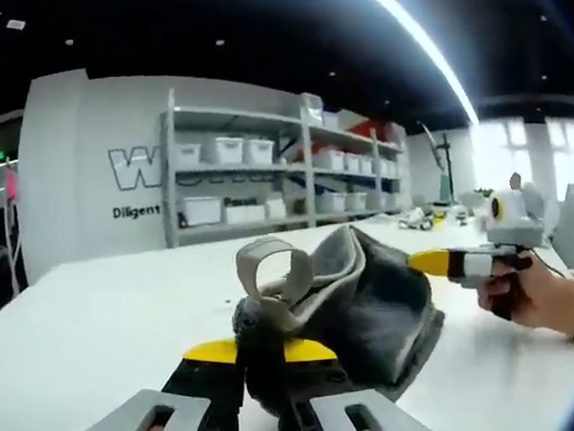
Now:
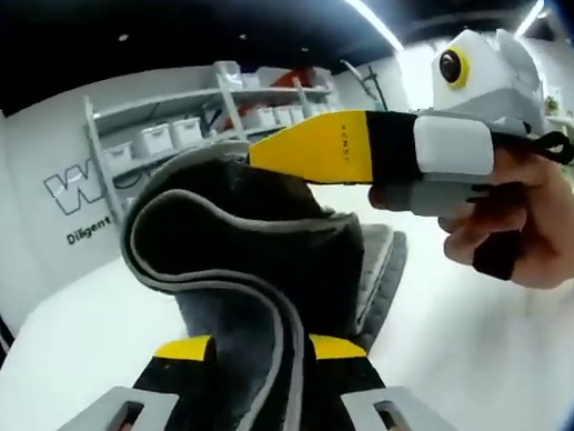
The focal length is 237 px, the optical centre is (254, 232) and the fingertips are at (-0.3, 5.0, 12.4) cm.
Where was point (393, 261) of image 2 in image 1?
[431, 335]
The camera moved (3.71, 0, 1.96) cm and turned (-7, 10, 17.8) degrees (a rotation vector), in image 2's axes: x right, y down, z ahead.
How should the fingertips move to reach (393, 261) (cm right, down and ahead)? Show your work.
In image 1: (431, 335)
Lens distortion: too large to triangulate
Depth ~ 20.1 cm
Right of the camera ~ 13.5 cm
Down from the camera ~ 2.8 cm
Offset = (right, down, depth) - fingertips = (13.5, 2.8, 20.1) - (-0.3, 5.0, 12.4) = (13.8, -2.2, 7.7) cm
Would the fingertips close on that exact spot? no
